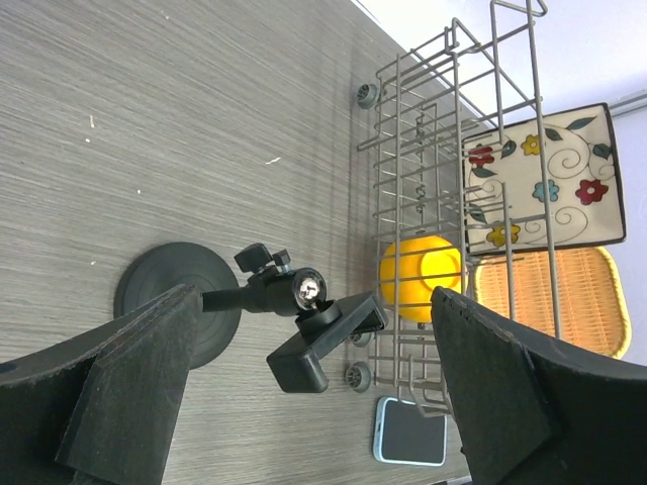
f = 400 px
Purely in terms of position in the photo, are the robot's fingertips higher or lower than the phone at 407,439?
Higher
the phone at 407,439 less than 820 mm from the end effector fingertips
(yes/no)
Yes
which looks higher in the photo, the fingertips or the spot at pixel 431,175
The spot at pixel 431,175
